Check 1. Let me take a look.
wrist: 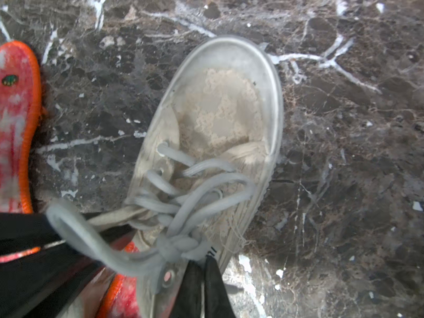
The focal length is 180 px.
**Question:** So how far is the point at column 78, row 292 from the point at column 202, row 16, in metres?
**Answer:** 0.225

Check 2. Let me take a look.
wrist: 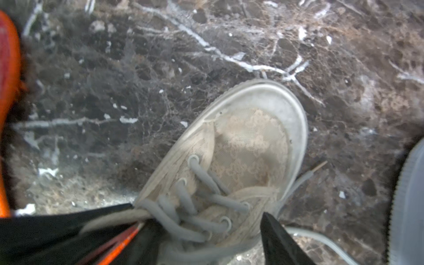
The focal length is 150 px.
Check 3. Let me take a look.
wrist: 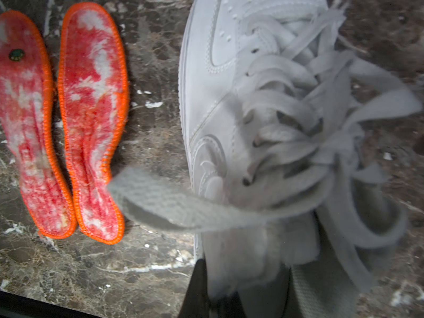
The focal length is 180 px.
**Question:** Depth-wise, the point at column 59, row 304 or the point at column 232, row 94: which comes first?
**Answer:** point at column 232, row 94

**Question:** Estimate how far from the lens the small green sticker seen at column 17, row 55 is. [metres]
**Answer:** 0.190

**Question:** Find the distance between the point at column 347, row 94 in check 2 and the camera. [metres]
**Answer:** 0.162

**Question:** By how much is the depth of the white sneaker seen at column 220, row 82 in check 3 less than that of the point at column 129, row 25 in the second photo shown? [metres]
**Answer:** 0.034

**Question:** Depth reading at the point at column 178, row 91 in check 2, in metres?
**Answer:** 0.159

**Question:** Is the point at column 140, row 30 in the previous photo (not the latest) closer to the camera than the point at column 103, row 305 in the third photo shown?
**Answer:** yep

